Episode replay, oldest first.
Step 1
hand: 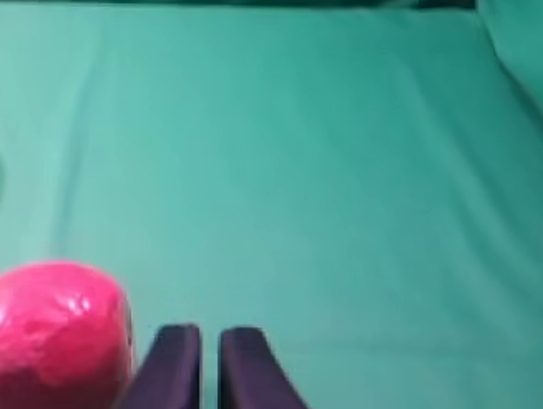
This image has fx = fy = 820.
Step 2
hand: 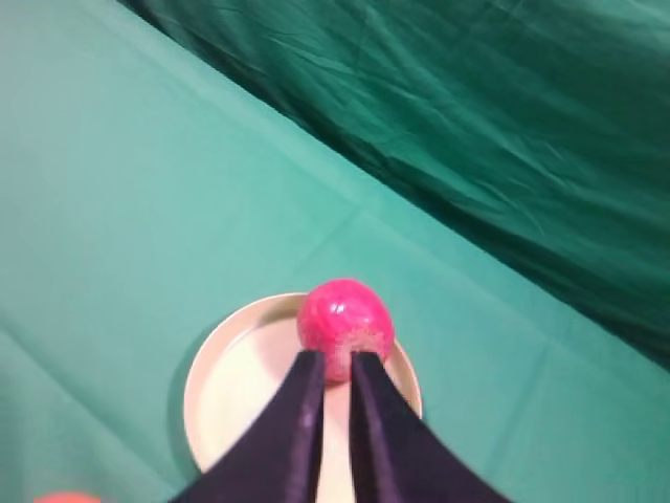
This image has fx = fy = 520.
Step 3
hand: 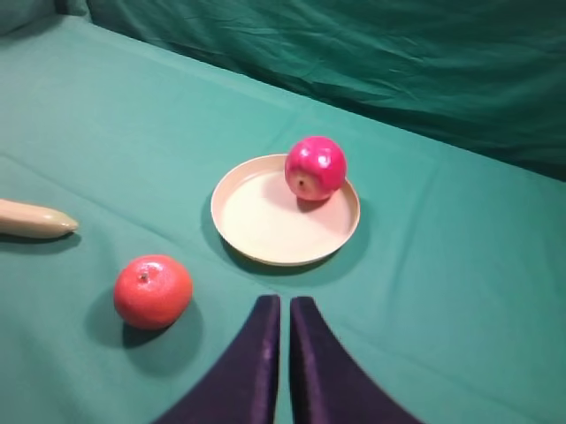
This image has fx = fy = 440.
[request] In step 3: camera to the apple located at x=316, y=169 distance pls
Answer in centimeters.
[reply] 49.4
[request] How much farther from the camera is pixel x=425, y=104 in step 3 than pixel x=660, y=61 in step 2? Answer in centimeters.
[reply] 30.0
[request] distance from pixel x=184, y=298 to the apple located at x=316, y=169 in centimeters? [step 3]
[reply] 20.2
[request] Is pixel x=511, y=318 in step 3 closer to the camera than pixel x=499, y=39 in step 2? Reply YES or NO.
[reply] NO
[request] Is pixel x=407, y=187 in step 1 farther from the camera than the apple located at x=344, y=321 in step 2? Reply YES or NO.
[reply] YES
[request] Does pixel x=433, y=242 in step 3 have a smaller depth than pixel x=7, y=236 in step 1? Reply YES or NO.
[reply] NO
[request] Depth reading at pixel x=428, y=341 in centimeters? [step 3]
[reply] 45.0
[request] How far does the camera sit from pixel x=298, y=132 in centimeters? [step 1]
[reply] 53.6
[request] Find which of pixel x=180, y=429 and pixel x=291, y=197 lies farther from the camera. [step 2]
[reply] pixel x=291, y=197
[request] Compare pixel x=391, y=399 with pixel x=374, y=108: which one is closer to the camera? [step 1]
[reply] pixel x=391, y=399
